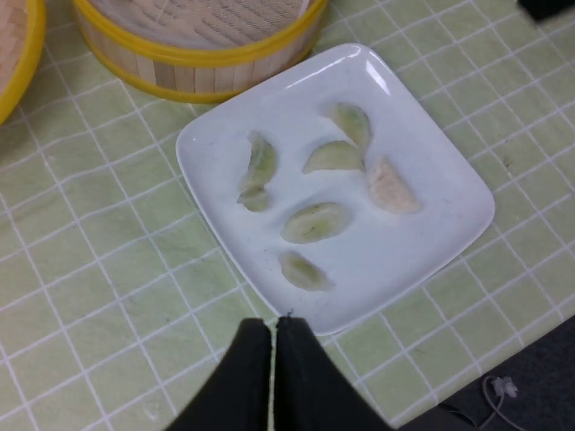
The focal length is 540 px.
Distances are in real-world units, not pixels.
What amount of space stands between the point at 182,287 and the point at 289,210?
0.118 meters

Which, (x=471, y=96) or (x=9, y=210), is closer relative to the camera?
(x=9, y=210)

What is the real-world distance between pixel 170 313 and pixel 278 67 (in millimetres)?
252

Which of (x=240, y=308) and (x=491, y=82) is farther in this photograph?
(x=491, y=82)

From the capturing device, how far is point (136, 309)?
451 millimetres

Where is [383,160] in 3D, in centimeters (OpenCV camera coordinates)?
(8.7, -5.0, 50.1)

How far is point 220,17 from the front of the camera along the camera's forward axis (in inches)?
21.05

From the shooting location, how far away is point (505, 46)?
1.983ft

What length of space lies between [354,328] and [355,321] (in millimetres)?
23

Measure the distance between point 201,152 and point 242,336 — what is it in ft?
1.340

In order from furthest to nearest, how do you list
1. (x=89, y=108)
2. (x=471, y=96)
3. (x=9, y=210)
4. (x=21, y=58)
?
(x=471, y=96) > (x=89, y=108) > (x=9, y=210) > (x=21, y=58)

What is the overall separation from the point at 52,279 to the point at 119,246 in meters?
0.060

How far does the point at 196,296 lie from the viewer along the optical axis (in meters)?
0.460

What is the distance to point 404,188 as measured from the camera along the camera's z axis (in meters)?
0.498

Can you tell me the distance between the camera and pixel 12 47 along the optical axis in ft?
1.475

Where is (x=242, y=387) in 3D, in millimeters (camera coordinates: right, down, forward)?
(-7, 27, 85)

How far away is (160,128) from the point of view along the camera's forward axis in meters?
0.513

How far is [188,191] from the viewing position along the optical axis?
0.495 meters

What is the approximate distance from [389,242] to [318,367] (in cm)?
41.5

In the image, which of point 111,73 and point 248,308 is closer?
point 248,308

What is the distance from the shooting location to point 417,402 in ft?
1.500

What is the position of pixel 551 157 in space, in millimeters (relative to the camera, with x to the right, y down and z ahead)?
(263, -58, 562)

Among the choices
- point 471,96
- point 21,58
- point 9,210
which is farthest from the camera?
point 471,96
